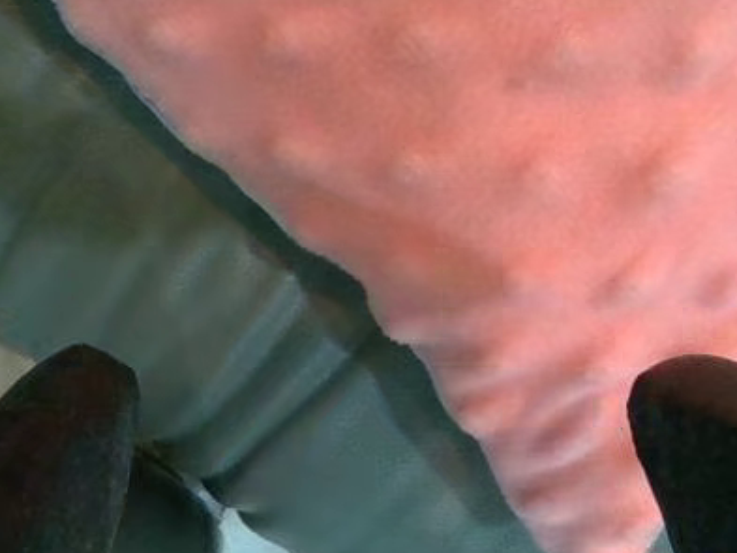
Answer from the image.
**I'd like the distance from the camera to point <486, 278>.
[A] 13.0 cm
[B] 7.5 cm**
A

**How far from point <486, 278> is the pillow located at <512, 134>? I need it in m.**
0.027 m.

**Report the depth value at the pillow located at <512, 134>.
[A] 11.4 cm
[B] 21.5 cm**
A

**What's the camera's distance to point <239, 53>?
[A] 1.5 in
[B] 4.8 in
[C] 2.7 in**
B

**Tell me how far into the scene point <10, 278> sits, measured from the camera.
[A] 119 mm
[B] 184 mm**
B

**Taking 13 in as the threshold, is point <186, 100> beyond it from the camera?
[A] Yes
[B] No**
B

